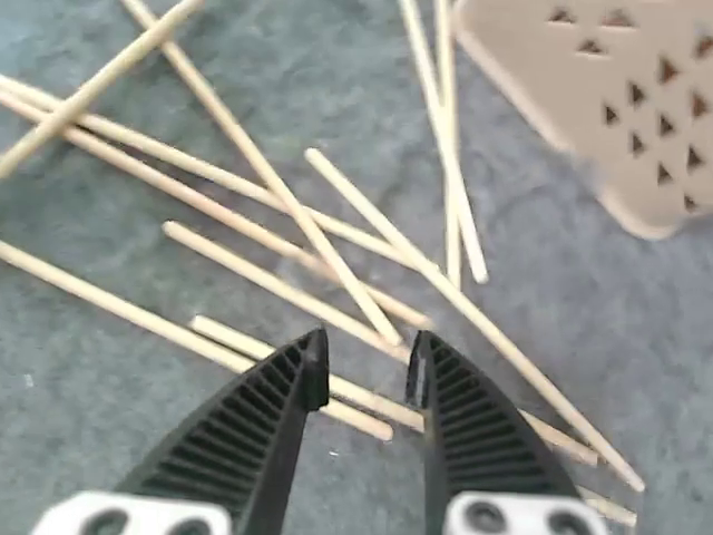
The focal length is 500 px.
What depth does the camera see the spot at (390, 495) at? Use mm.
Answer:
It's 190 millimeters away.
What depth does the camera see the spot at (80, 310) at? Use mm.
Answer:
It's 184 millimeters away.
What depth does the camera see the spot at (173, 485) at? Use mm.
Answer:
It's 82 millimeters away.
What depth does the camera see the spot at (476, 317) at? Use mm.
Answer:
It's 205 millimeters away.
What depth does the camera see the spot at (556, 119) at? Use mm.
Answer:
It's 220 millimeters away.
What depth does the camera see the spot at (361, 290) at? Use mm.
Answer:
It's 199 millimeters away.
